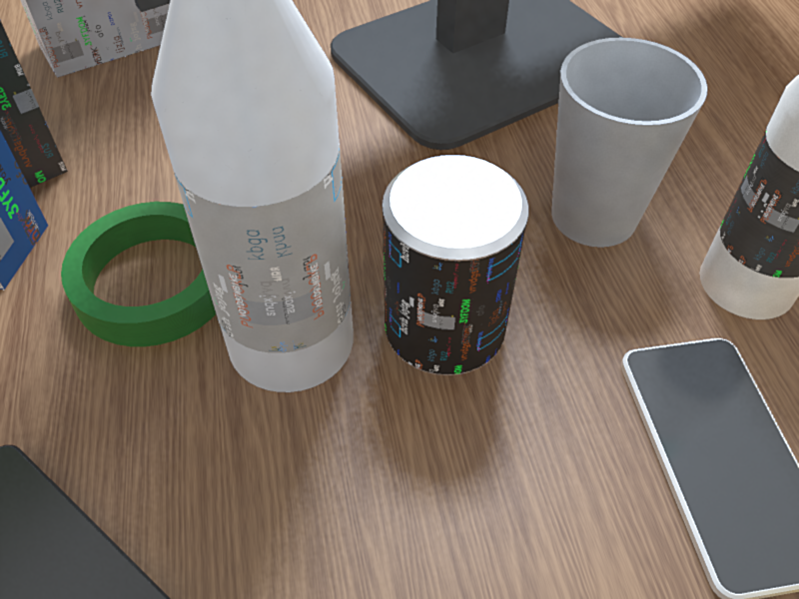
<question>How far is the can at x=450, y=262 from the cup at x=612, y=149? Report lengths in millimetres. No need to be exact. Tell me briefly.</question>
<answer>distance from the can at x=450, y=262 to the cup at x=612, y=149 is roughly 138 mm</answer>
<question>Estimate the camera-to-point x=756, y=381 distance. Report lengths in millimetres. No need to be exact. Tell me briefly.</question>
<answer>The depth of point x=756, y=381 is 451 mm.</answer>
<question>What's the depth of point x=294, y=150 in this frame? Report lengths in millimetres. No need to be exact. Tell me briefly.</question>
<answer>Relative to the camera, point x=294, y=150 sits at a depth of 313 mm.</answer>
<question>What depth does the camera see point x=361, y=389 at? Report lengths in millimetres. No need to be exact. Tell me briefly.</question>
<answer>Point x=361, y=389 lies at roughly 446 mm from the camera.</answer>
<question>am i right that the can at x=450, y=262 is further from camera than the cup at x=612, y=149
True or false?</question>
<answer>False.</answer>
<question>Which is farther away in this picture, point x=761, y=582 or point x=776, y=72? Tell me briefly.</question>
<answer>Between point x=761, y=582 and point x=776, y=72, the more distant from the lens is point x=776, y=72.</answer>
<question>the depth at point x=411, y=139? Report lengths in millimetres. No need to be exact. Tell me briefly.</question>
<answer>The estimated depth of point x=411, y=139 from the camera is 585 mm.</answer>
